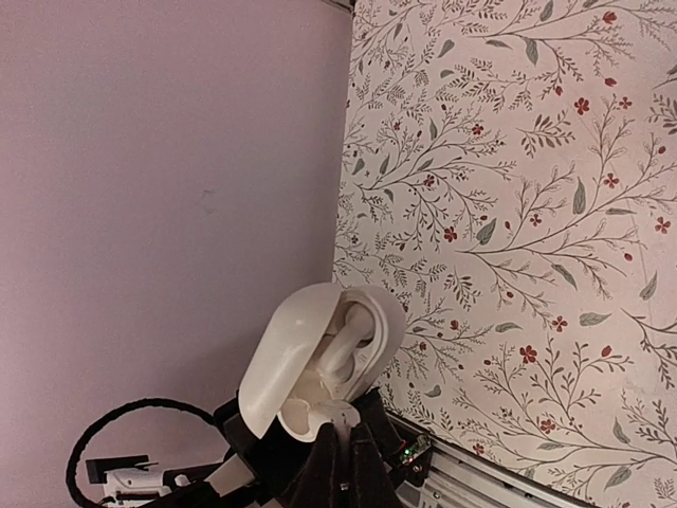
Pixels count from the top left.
Which is nearer in depth, the point at [370, 64] or the point at [529, 418]?
the point at [529, 418]
Find the depth of the point at [136, 465].
around 33.7 centimetres
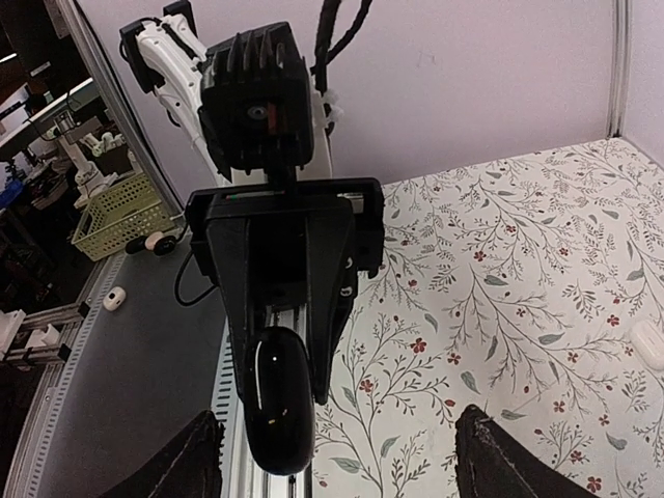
Which is nearer in depth, the point at [77, 306] or the point at [308, 167]?
the point at [308, 167]
Find the depth of the point at [133, 299].
around 60.9 centimetres
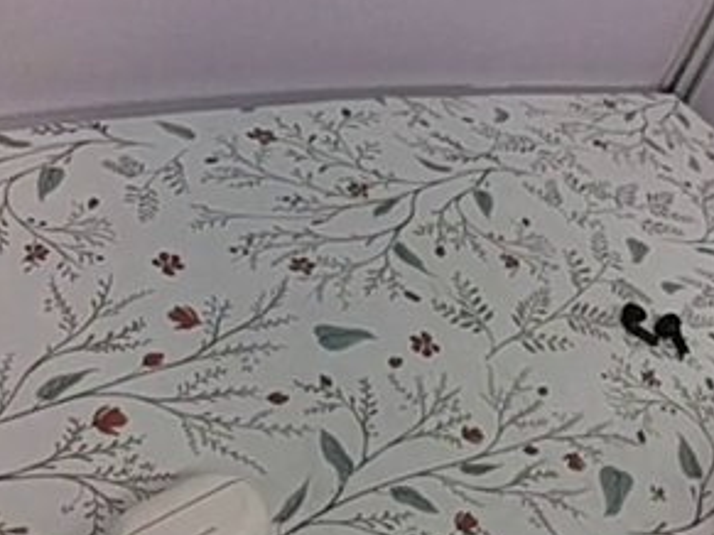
Which is nearer in depth, the point at [190, 531] or the point at [712, 261]?
the point at [190, 531]
Find the depth of the point at [158, 457].
around 34.5 centimetres
